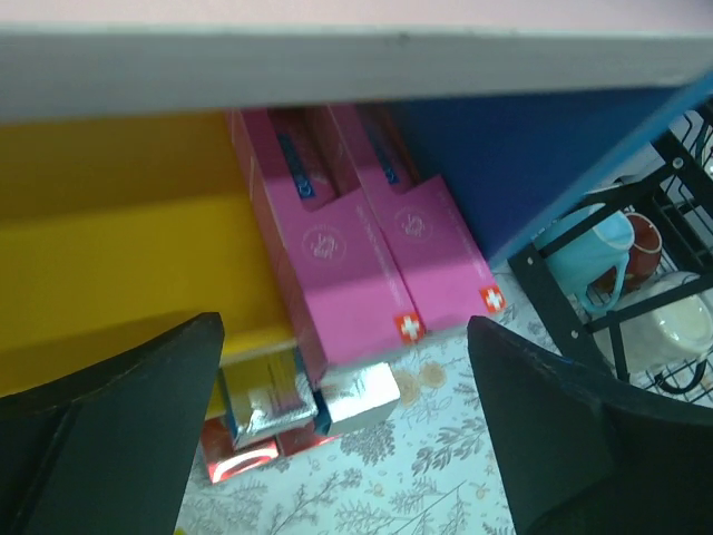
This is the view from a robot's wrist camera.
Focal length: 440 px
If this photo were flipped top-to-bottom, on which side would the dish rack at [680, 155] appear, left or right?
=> Right
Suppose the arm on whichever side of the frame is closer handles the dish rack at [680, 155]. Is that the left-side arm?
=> No
